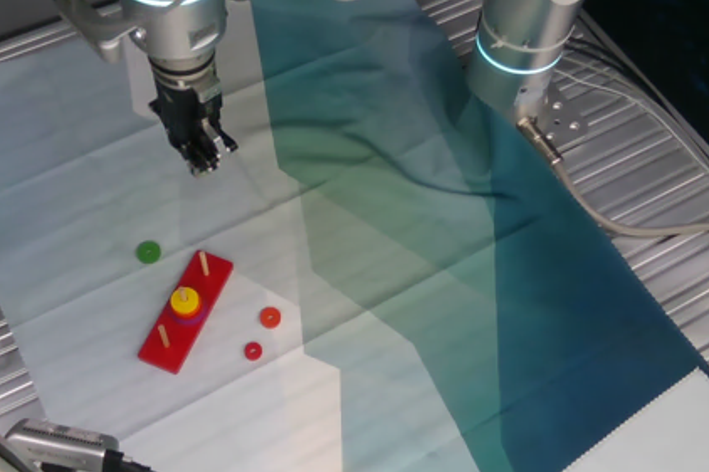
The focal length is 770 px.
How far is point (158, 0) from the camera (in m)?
0.69
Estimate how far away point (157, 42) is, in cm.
73.3
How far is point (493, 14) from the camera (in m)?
1.04
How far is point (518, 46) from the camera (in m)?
1.04
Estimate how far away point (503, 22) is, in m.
1.03
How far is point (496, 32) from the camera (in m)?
1.05
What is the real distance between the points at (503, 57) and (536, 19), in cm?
8.6
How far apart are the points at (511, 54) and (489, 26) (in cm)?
4.9
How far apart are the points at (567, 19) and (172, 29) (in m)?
0.55
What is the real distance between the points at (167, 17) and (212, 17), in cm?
4.4
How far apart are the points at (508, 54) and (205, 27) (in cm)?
49.7
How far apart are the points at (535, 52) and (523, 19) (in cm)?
6.3
